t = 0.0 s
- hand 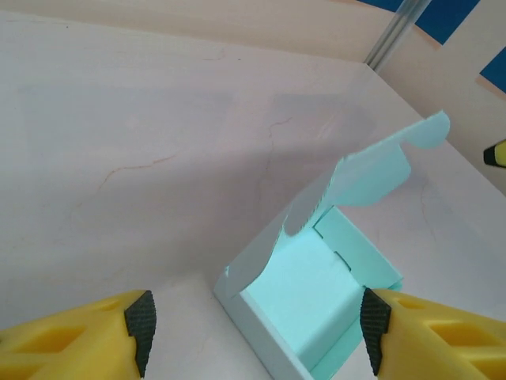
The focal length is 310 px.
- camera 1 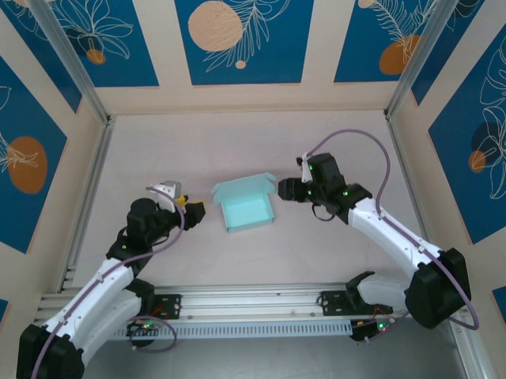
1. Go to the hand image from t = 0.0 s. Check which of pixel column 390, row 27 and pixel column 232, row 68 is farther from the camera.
Pixel column 390, row 27
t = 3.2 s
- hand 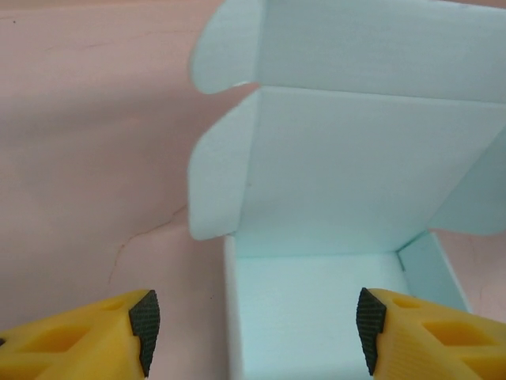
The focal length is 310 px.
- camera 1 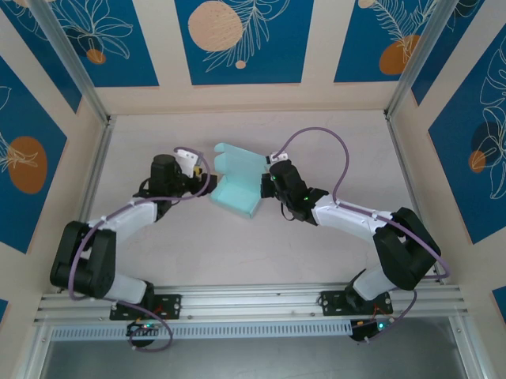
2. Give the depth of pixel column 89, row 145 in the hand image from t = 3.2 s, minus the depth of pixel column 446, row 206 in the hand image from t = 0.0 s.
-248 millimetres
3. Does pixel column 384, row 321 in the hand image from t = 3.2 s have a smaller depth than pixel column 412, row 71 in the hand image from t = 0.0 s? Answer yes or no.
Yes
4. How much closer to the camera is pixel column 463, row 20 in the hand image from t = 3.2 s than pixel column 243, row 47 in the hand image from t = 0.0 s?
473 millimetres
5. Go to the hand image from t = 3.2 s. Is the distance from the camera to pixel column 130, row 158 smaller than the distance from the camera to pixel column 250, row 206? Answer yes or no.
No
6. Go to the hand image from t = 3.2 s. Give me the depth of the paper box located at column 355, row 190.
About 191 millimetres
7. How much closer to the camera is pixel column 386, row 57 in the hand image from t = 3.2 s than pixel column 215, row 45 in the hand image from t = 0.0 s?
430 millimetres
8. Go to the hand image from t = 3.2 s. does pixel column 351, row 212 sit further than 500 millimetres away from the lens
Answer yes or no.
No
